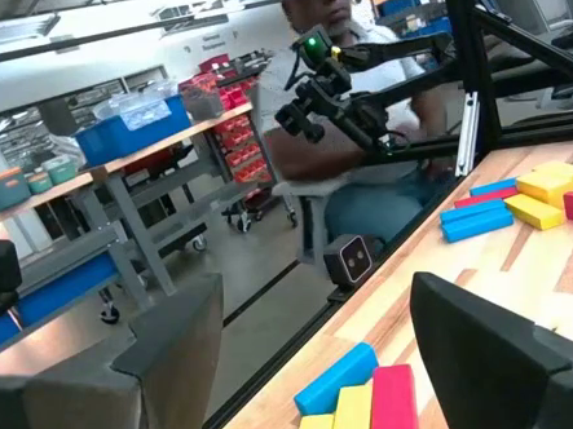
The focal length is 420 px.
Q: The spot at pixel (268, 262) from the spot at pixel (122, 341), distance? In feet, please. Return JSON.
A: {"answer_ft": 8.0}
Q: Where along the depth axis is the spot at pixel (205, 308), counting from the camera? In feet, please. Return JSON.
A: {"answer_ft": 0.3}
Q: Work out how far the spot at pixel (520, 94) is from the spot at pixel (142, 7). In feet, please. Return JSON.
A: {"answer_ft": 15.5}
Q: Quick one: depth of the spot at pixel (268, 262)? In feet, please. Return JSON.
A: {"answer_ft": 8.1}
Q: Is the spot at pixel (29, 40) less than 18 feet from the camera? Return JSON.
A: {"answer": true}
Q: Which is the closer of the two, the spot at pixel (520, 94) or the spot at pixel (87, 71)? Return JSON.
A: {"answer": "spot at pixel (520, 94)"}
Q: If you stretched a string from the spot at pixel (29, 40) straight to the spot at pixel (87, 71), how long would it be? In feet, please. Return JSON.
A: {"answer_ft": 1.9}
